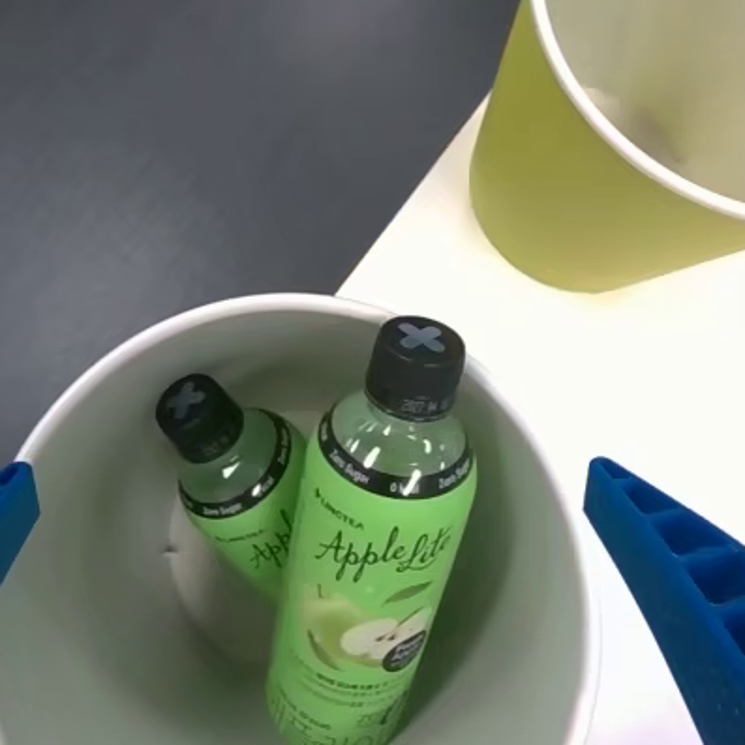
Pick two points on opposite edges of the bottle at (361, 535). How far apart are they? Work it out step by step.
True size ~ 6.0 cm
Edges: (297, 514), (452, 565)
Apparent size = sqrt((452 - 297)**2 + (565 - 514)**2) = 163 px
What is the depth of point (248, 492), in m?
0.316
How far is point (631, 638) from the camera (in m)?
0.453
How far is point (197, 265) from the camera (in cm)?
128.6
